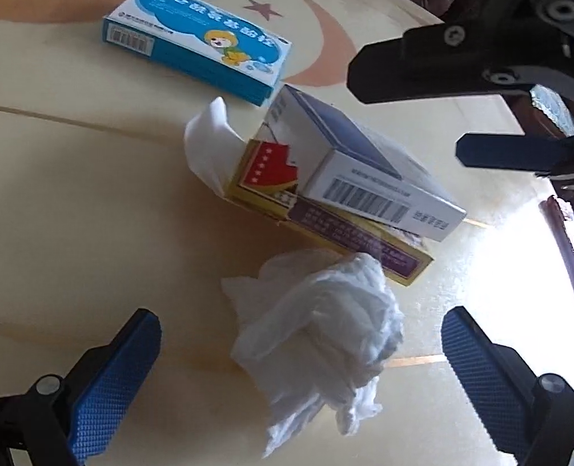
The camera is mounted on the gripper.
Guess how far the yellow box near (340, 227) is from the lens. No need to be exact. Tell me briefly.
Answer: About 13 centimetres.
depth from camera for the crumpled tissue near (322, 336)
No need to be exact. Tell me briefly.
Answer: It's 9 centimetres away.
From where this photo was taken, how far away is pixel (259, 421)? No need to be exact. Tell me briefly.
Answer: Its depth is about 12 centimetres.
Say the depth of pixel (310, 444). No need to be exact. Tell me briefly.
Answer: It's about 12 centimetres away.
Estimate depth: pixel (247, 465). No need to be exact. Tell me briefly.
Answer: About 11 centimetres.
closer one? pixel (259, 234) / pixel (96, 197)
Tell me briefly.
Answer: The closer one is pixel (96, 197).
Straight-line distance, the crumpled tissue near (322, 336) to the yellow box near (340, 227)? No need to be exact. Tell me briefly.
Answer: Somewhere around 5 centimetres.
